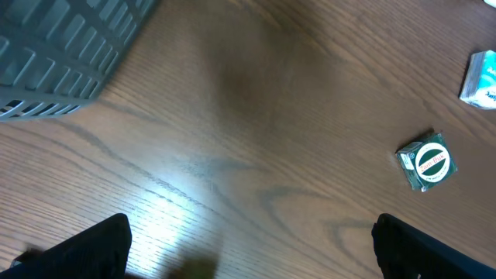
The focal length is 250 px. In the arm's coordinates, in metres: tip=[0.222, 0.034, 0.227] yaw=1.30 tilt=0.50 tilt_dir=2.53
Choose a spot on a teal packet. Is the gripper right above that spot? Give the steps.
Teal packet: at (480, 77)
Where the gripper would land: (217, 167)
Gap right in the picture ≈ 0.374 m
Gap up in the picture ≈ 0.129 m
Picture right, in the arm's axes = (cos(yaw), sin(yaw)) = (cos(1.30), sin(1.30)) = (0.267, 0.964)
Picture up, in the arm's axes = (-sin(yaw), cos(yaw)) = (-0.964, 0.267)
Move = gap right × picture right + gap up × picture up = 0.374 × (0.267, 0.964) + 0.129 × (-0.964, 0.267) = (-0.024, 0.395) m
Target = tip + move = (0.222, 0.034) + (-0.024, 0.395) = (0.198, 0.429) m
Length of the move = √((-0.024)² + 0.395²) = 0.396 m
Lined up (within 0.02 m)? 0.396 ≥ 0.02, so no
